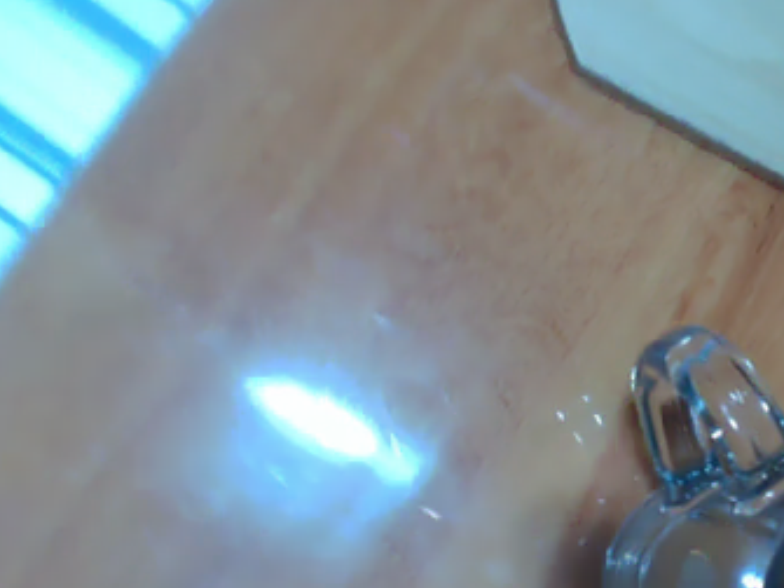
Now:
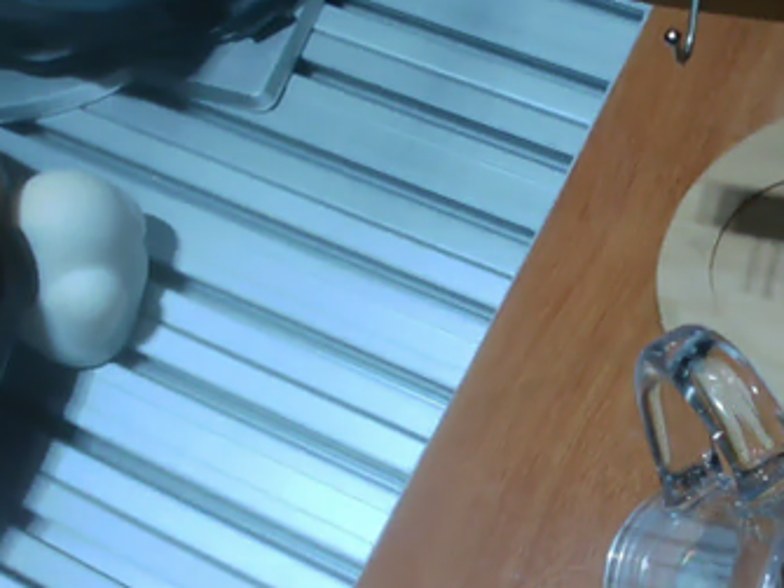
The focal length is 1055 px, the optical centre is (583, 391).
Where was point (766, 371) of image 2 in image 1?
[664, 37]
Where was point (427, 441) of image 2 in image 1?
[192, 12]
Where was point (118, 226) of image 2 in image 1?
out of view
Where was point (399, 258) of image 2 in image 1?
out of view
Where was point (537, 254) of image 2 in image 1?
out of view
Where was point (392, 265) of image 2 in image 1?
out of view
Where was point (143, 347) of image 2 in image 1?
out of view
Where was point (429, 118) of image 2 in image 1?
out of view
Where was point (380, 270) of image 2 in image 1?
out of view
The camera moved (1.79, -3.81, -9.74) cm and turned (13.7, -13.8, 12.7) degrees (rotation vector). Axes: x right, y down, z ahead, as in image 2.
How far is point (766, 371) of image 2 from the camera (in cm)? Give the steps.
Match in image 1: (664, 37)
Lens distortion: small
Without the rotation = (664, 37) rotated by (-13.7, 13.8, -12.7) degrees = (864, 255)
Parallax in y = 255 - 371 = -116 px
Pixels from centre = 255 - 391 = -136 px
Depth = (focal length * move down - pixels from centre * move ahead) / parallax = (1055 * (-3.81) - (-136) * (-9.74)) / (-116) = (-4019.55 - 1324.64) / (-116) = -5344.19 / (-116) = 46.1 cm
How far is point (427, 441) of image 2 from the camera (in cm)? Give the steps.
Match in image 1: (192, 12)
Lens distortion: small
Without the rotation = (192, 12) rotated by (-13.7, 13.8, -12.7) degrees = (433, 350)
Parallax in y = 350 - 441 = -91 px
Pixels from centre = 350 - 391 = -41 px
Depth = (focal length * move down - pixels from centre * move ahead) / parallax = (1055 * (-3.81) - (-41) * (-9.74)) / (-91) = (-4019.55 - 399.34) / (-91) = -4418.89 / (-91) = 48.6 cm
